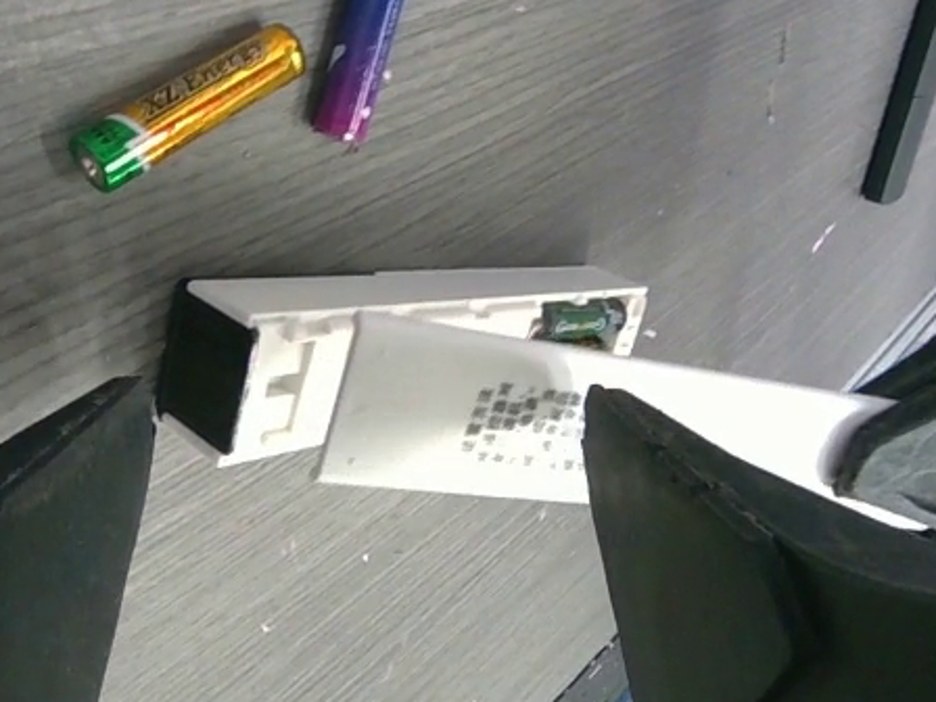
**how far till the fingertips are even with the purple battery at (x=366, y=24)
[inches]**
2.5 inches

**What left-right shift would put the TCP in line with the remote, in inches?**
0.5 inches left

**Tell me which is closer to the gripper: the dark bar or the orange-yellow battery at (x=191, y=105).**
the orange-yellow battery

**What is the depth gap between the gripper fingertips and the remote, along the approach direction only, in inches?**
0.4 inches

**pointing line of jaws within 0.58 inches of the purple battery at (x=366, y=24)**
nope

